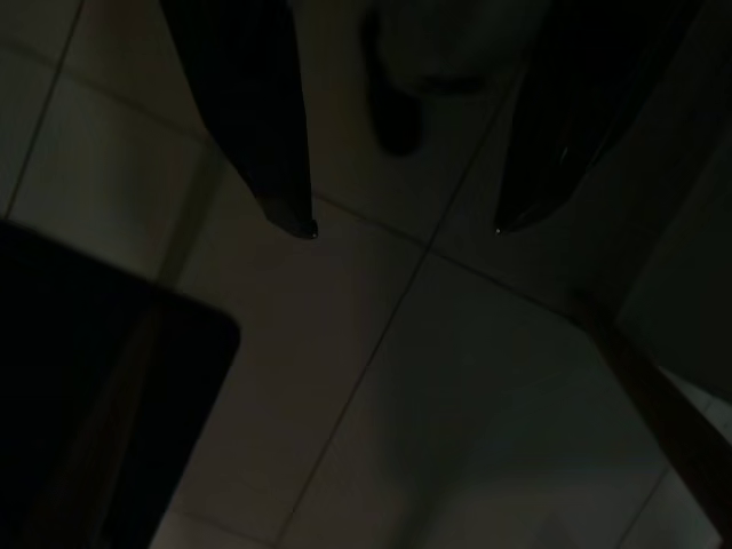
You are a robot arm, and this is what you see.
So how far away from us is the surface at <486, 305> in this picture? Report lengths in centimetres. 69.9 centimetres
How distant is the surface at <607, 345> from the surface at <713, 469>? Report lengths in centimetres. 21.3 centimetres
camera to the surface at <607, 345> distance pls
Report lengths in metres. 0.569 metres
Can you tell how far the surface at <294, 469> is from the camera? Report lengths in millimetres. 777 millimetres
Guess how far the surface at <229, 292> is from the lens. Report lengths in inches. 26.6 inches
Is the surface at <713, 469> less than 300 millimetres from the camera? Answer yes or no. no
